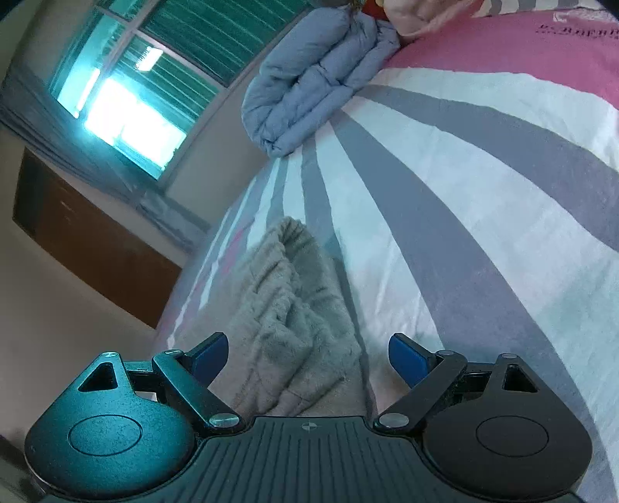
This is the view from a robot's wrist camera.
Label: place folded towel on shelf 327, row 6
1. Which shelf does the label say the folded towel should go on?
Shelf 327
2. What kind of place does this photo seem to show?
It looks like a bedroom, with a bed near a window.
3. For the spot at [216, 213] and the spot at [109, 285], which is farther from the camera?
The spot at [109, 285] lies farther out.
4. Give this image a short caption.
Gripper facing a crumpled grey cloth
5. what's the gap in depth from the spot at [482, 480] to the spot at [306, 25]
My estimate is 55.3 centimetres.
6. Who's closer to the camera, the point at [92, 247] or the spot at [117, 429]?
The closer one is the spot at [117, 429].
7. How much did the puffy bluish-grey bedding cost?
The photo doesn't show what it cost, so I can't tell.
